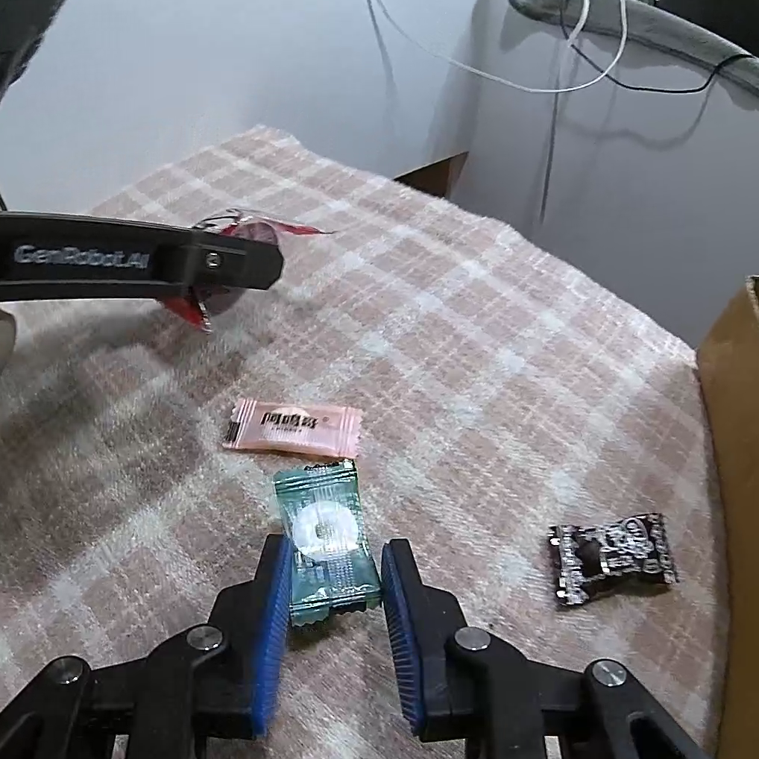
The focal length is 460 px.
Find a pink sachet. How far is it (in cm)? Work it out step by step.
Position in the image: (306, 429)
Endpoints: (230, 422), (359, 434)
Apparent span = √((359 - 230)² + (434 - 422)²) = 130 px
Physical span ≈ 4.8 cm
Distance = focal length × physical span / apparent span = 460 × 4.8 / 130 = 17.0 cm
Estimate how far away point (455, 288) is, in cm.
20.7
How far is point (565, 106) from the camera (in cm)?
42.6
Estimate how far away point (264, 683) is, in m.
0.072
